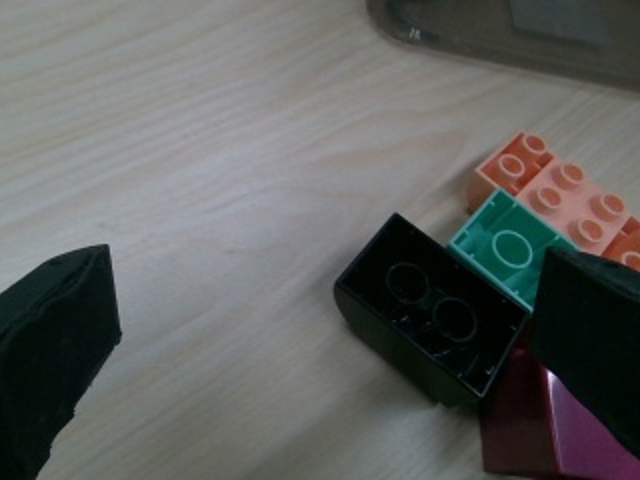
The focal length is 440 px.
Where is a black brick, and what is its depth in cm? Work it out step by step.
Pixel: (431, 307)
Opposite edges: (354, 259), (499, 369)
Apparent size = sqrt((499 - 354)^2 + (369 - 259)^2) = 182 px
Physical size ≈ 4.8 cm
Depth = focal length * physical size / apparent size = 440 * 4.8 / 182 = 11.6 cm
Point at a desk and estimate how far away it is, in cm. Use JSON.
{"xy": [161, 129], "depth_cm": 16.7}
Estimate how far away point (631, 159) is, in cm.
19.0
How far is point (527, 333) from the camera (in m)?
0.120
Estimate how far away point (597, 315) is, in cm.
7.1
